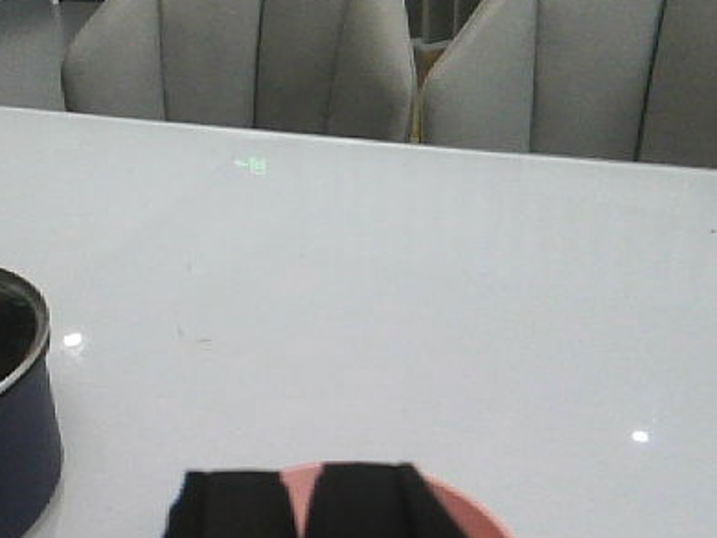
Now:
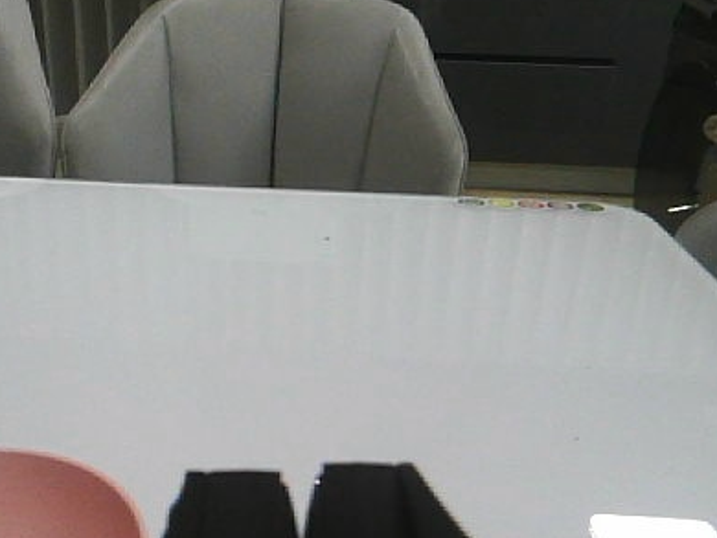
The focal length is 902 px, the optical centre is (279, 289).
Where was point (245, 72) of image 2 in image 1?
[621, 23]
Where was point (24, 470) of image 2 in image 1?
hidden
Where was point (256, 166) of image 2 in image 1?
[623, 128]
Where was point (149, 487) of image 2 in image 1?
[515, 505]
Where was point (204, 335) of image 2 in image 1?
[570, 337]
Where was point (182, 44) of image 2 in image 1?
out of view
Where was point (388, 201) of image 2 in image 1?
out of view
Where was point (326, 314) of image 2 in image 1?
[708, 327]
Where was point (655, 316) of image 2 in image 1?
out of view
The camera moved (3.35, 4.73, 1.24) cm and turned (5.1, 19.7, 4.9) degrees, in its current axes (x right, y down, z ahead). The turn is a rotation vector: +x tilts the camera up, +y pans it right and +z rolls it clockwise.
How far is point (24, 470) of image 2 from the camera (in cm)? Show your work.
Match in image 1: hidden, so can't triangulate
Depth ≈ 35.8 cm
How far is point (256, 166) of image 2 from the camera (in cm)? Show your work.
Match in image 1: (623, 128)
Lens distortion: small
With the camera's turn undone = (623, 128) rotated by (-5.1, -19.7, -4.9) degrees = (285, 204)
Shift in y = 204 - 166 = 38 px
Pixels from centre = 204 - 289 = -85 px
Depth = (focal length · move down - pixels from centre · move ahead) / shift = (902 · 4.73 - (-85) · 1.24) / 38 = (4266.46 - (-105.4)) / 38 = 4371.86 / 38 = 115.0 cm
